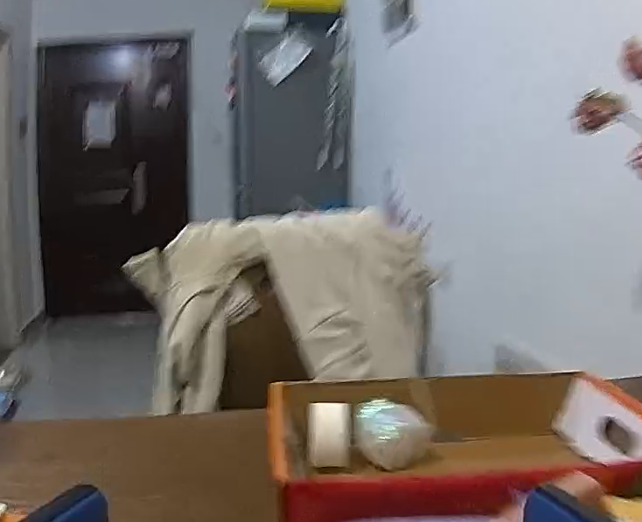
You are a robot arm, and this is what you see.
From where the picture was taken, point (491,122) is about 5.7 ft away.
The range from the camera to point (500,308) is 5.7 ft.
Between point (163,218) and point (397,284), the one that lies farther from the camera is point (163,218).
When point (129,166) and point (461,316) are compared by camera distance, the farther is point (129,166).
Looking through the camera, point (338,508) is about 1.4 ft away.
